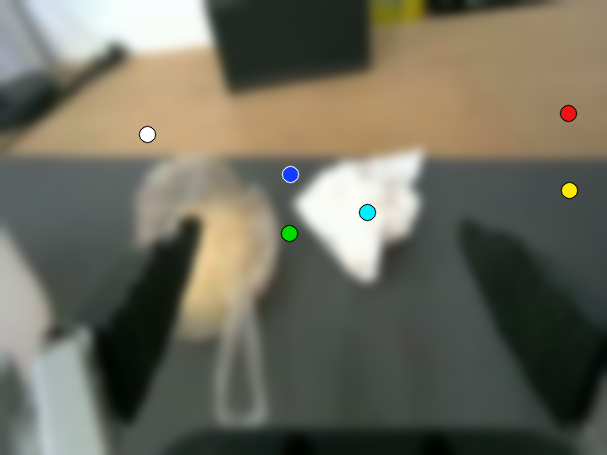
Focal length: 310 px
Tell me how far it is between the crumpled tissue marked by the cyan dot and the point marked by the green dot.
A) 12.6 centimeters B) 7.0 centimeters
B) 7.0 centimeters
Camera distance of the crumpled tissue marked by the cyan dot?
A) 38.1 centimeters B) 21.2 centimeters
B) 21.2 centimeters
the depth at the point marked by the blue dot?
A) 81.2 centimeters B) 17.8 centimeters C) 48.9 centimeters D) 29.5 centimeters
D) 29.5 centimeters
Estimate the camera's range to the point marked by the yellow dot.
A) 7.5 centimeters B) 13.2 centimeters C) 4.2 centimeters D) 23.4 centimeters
D) 23.4 centimeters
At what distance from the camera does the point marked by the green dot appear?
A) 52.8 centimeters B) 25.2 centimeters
B) 25.2 centimeters
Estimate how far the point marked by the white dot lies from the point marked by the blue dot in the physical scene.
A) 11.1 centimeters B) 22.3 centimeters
B) 22.3 centimeters
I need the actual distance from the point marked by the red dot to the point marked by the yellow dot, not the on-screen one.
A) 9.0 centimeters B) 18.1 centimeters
A) 9.0 centimeters
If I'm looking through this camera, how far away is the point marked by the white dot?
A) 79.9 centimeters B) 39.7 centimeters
B) 39.7 centimeters
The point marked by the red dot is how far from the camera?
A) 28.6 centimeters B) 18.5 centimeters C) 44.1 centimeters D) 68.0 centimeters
A) 28.6 centimeters
